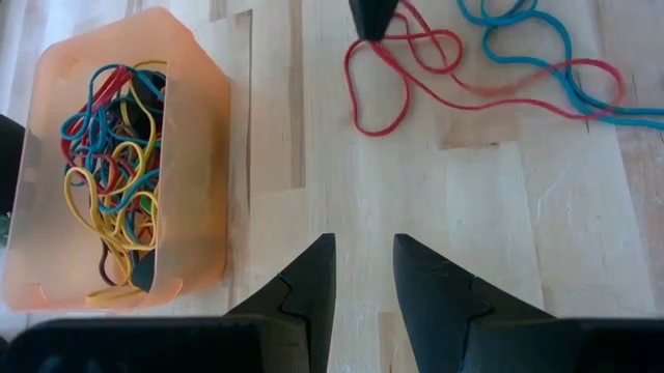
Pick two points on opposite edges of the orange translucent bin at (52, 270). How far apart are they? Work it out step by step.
True size ≈ 13.9 cm
Edge pixels: (23, 157), (226, 162)
Apparent size = sqrt((226 - 23)^2 + (162 - 157)^2) = 203 px
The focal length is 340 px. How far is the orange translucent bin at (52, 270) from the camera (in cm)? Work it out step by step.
Depth = focal length * true size / apparent size = 340 * 13.9 / 203 = 23.3 cm
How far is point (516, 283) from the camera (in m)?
0.176
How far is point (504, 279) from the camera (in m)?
0.178
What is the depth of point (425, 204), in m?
0.199
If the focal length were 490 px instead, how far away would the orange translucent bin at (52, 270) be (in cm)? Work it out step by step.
Depth = focal length * true size / apparent size = 490 * 13.9 / 203 = 33.6 cm
